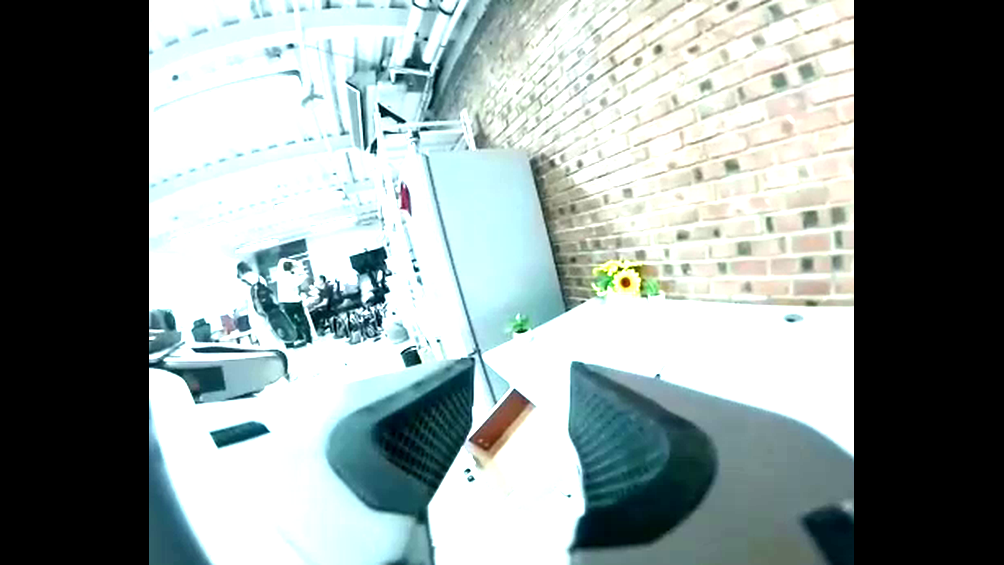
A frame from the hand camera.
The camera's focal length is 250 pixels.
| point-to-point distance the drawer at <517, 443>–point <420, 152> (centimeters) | 106.3 |
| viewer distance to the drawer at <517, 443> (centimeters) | 74.4 |
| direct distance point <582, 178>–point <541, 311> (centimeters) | 61.3 |
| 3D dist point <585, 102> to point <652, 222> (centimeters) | 52.7 |
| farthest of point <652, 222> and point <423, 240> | point <423, 240> |
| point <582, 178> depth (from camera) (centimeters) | 92.0 |
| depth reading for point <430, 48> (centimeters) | 118.0 |
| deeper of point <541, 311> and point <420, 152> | point <541, 311> |
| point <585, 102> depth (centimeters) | 75.5 |
